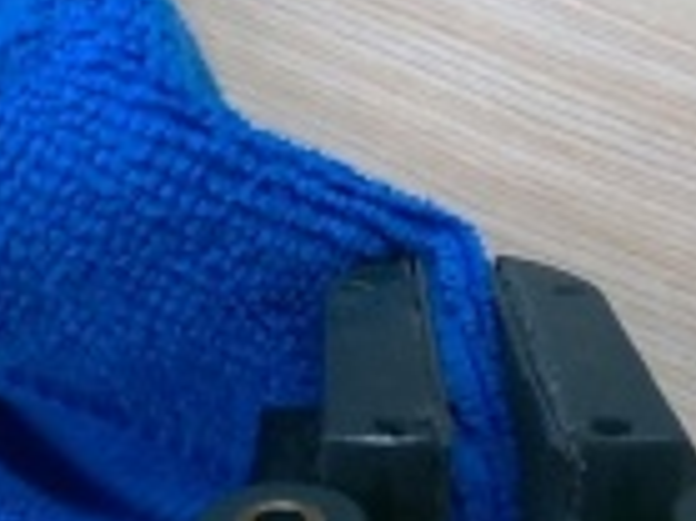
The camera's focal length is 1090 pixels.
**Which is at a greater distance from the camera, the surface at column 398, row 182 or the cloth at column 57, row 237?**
surface at column 398, row 182

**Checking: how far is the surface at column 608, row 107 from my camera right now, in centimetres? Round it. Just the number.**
20

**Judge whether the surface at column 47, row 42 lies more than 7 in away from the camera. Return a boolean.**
False

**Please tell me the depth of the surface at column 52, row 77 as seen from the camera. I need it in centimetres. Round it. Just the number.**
11

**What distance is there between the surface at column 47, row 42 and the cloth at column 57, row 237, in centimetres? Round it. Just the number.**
2

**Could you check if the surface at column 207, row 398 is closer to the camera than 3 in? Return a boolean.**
False

